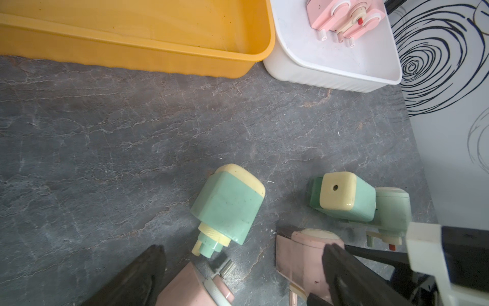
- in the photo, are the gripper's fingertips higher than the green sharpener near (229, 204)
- no
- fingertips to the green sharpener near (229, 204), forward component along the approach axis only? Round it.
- approx. 0.07 m
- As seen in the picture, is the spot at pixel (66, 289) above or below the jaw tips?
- below
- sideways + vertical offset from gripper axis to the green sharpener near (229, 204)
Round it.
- 0.01 m left, 0.03 m down
